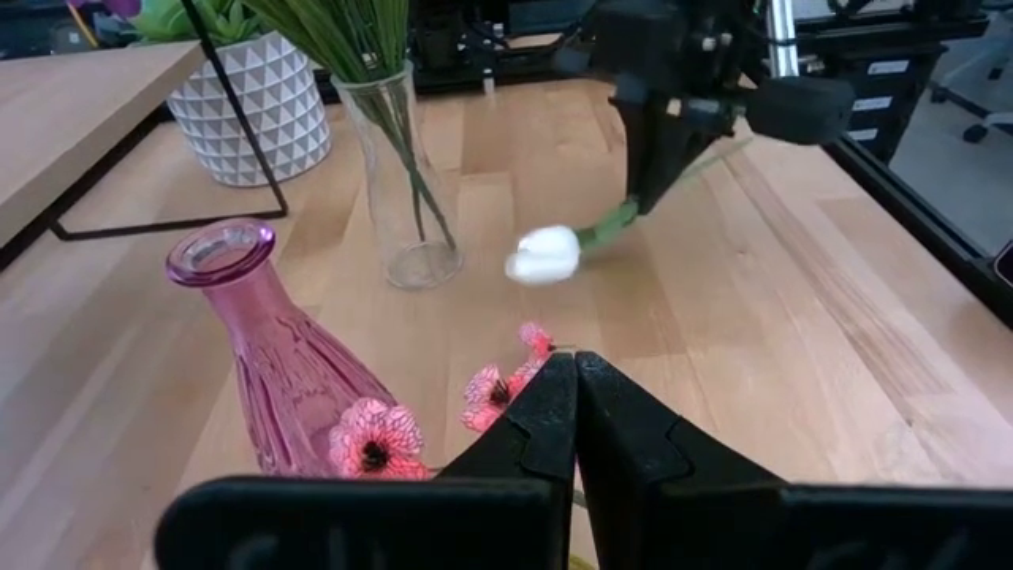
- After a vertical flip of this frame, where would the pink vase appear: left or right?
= left
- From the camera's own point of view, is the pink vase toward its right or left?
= left
